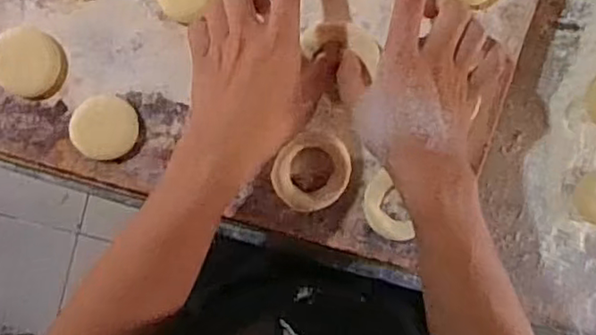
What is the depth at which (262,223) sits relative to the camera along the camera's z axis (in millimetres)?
531

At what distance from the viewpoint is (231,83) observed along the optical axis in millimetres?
425

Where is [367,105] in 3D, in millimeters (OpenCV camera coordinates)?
(50, -44, 456)

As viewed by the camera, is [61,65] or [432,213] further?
[61,65]

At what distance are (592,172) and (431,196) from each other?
0.243 m

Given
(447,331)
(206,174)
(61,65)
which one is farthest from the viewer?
(61,65)

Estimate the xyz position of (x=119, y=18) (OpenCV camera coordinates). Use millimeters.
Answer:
(-139, -116, 498)

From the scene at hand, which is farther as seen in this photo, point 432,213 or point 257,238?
point 257,238

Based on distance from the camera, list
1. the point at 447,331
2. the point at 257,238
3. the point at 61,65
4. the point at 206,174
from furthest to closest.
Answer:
the point at 257,238 → the point at 61,65 → the point at 447,331 → the point at 206,174

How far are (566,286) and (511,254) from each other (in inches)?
2.49

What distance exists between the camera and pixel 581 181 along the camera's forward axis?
59.4cm

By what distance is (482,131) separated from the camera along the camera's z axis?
0.529 metres

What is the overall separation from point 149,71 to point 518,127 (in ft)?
1.099

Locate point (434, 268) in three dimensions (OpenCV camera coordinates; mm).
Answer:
(97, 71, 447)

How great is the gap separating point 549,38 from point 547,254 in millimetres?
201

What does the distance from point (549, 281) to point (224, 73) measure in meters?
0.373

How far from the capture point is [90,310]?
42.9 centimetres

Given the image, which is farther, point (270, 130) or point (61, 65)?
point (61, 65)

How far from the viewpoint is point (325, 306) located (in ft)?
1.813

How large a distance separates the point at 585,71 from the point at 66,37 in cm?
45.0

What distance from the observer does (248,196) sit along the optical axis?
20.51 inches

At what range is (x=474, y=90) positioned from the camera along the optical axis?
0.466 meters

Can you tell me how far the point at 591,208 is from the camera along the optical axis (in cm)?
59.6
